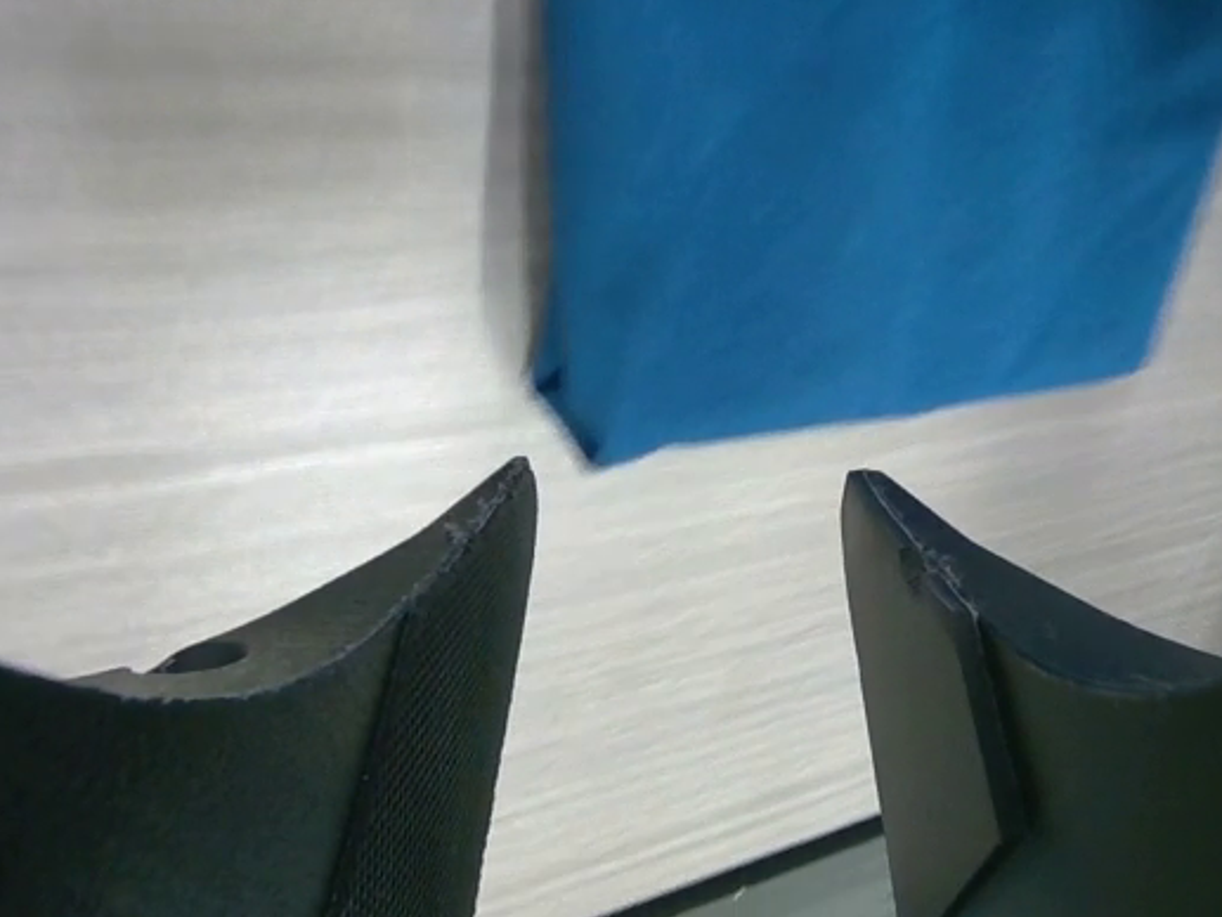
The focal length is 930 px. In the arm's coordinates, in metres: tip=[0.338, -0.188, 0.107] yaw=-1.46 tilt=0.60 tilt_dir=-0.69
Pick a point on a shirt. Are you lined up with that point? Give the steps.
Shirt: pixel (880, 98)
Where the gripper would land, going straight down: (551, 307)
Offset right in the image ~ 0.085 m
Offset up in the image ~ 0.040 m
Image right, in the arm's axes = (cos(yaw), sin(yaw)) = (cos(-1.46), sin(-1.46)) = (0.111, -0.994)
Image up, in the arm's axes = (-sin(yaw), cos(yaw)) = (0.994, 0.111)
Move = offset right * image right + offset up * image up = 0.085 * (0.111, -0.994) + 0.040 * (0.994, 0.111) = (0.049, -0.080) m
New position = tip + move = (0.338, -0.188) + (0.049, -0.080) = (0.387, -0.268) m
Length of the move = sqrt(0.049**2 + (-0.080)**2) = 0.094 m
Lined up (within 0.02 m)? 0.094 >= 0.02, so no
